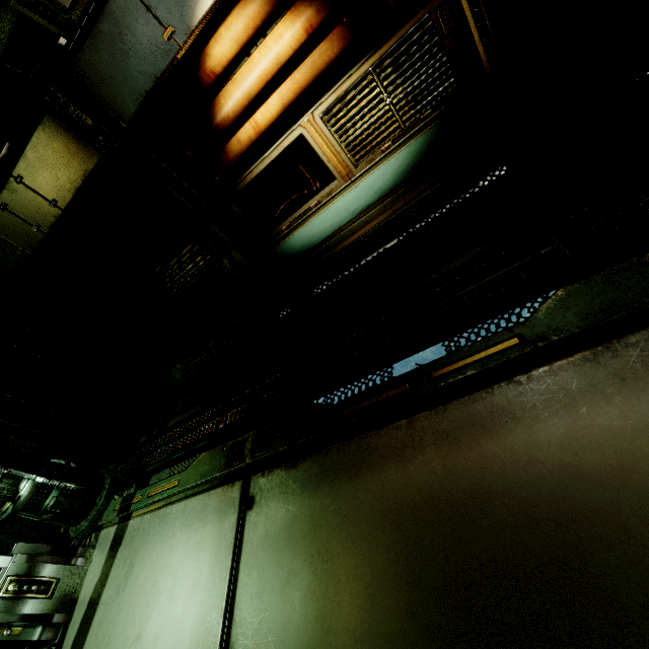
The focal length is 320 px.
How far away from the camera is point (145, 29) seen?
2.97m

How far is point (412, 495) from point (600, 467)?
94 centimetres

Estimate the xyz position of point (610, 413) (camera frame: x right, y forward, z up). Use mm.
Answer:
(1381, 1564, -428)

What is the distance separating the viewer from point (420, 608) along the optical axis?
1.62 metres

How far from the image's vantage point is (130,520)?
12.6ft

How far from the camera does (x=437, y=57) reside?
3.17 metres

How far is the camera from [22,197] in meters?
4.02

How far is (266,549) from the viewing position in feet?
7.86

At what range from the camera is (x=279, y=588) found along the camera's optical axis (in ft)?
7.07

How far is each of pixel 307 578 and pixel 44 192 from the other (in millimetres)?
5035

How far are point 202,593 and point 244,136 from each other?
440 centimetres

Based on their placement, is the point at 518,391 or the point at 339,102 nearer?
the point at 518,391

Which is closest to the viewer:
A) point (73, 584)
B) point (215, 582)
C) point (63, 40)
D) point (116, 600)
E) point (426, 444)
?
point (426, 444)

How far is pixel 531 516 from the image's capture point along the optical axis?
1540 mm

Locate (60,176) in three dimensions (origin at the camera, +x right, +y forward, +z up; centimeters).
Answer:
(-315, 387, 176)

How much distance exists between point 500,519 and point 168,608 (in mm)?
2779

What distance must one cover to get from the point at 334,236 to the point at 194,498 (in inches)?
121

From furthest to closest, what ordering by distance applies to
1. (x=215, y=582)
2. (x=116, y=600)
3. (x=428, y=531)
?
(x=116, y=600) > (x=215, y=582) > (x=428, y=531)

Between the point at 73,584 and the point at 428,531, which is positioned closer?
the point at 428,531

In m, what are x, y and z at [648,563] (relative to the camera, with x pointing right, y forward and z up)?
(1.25, 1.25, -0.92)

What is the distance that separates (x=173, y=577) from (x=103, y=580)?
1358mm

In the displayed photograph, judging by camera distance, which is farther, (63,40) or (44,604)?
(44,604)

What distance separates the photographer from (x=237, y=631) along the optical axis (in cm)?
218
